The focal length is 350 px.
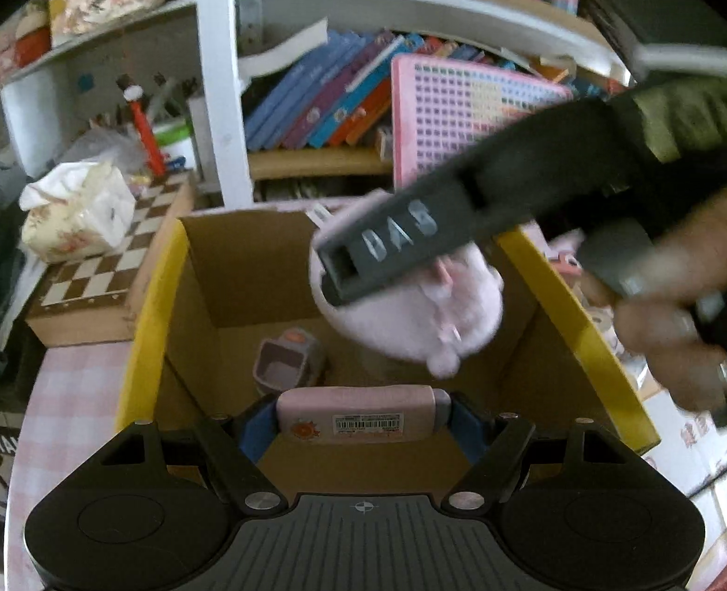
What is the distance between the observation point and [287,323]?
30.4 centimetres

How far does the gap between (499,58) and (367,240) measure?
0.544m

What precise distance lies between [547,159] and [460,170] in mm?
17

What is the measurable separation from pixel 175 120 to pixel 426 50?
0.398 m

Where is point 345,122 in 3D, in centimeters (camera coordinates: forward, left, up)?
(48.3, 2.8, 26.3)

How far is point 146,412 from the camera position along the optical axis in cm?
13.1

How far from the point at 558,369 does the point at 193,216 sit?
10.27 inches

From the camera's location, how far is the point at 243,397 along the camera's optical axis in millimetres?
251

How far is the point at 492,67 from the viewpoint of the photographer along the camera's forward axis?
41.9 centimetres

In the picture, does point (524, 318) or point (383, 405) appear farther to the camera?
point (524, 318)

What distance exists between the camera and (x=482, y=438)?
100 millimetres

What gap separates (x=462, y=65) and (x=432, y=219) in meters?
0.478

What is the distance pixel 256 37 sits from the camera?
49.9 centimetres

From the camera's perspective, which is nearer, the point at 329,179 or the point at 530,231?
the point at 530,231

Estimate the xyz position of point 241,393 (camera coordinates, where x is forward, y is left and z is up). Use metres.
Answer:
(0.254, 0.096, -0.076)

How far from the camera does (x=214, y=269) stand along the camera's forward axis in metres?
0.250

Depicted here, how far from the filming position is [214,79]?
12.98 inches

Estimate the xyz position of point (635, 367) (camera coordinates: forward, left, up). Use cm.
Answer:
(24.5, -25.1, -6.3)

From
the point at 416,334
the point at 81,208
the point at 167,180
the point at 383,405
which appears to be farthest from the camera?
the point at 167,180

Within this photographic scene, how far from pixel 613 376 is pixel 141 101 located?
66.3 cm

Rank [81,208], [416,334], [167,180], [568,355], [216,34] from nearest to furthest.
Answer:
1. [416,334]
2. [568,355]
3. [81,208]
4. [216,34]
5. [167,180]

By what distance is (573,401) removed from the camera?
173mm

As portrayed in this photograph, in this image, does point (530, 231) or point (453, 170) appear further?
point (530, 231)
